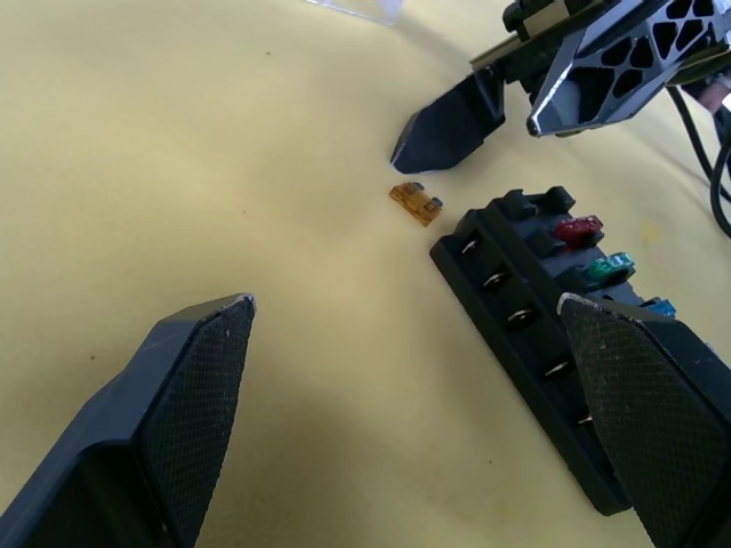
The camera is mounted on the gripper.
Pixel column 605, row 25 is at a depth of 12.7 centimeters.
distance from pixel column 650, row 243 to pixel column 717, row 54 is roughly 12.8 centimeters
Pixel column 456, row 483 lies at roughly 11.9 centimeters from the camera.
